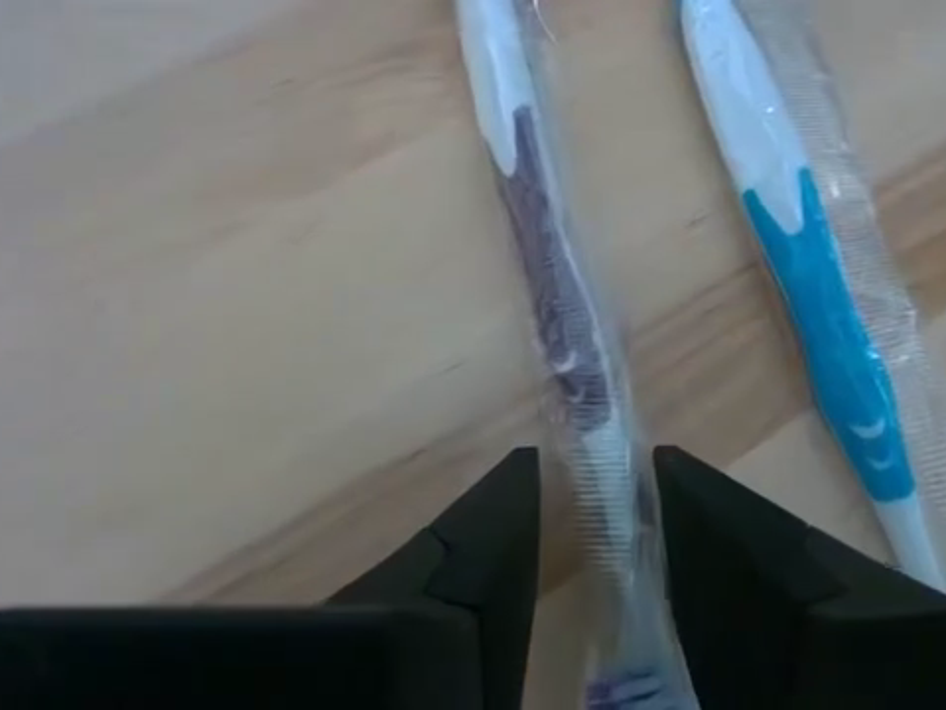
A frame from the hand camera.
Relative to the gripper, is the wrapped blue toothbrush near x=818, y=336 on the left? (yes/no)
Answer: no
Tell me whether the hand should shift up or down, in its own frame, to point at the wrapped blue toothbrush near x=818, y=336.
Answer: Shift up.
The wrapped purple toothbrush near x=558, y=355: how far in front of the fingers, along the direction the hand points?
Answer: Close to 1.2 cm.
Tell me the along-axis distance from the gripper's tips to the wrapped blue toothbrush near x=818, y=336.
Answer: Estimated 1.3 cm.
